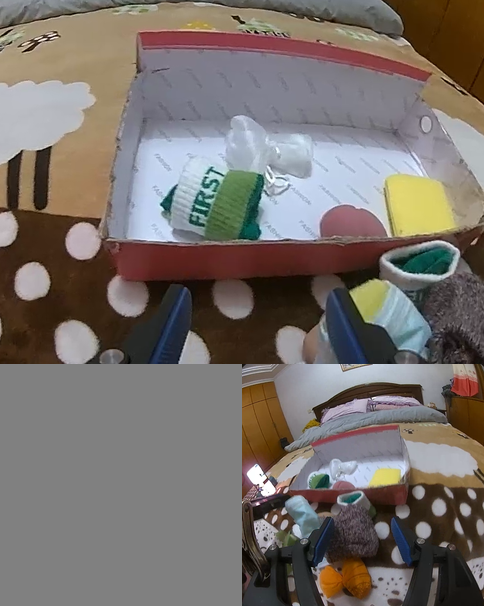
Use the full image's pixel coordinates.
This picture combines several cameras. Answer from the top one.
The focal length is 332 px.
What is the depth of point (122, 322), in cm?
17.5
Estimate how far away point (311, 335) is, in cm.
17.8
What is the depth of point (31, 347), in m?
0.15
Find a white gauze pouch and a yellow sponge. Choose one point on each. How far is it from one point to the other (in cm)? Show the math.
White gauze pouch: at (265, 148), depth ≈ 25.3 cm
Yellow sponge: at (418, 202), depth ≈ 25.0 cm
Gap in the image plane ≈ 13.4 cm
Depth gap = 25.3 − 25.0 = 0.3 cm
Total distance = √(gap in the image plane² + depth gap²) = √(13.4² + 0.3²) = 13.4 cm
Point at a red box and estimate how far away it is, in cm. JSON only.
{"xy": [216, 264], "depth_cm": 18.7}
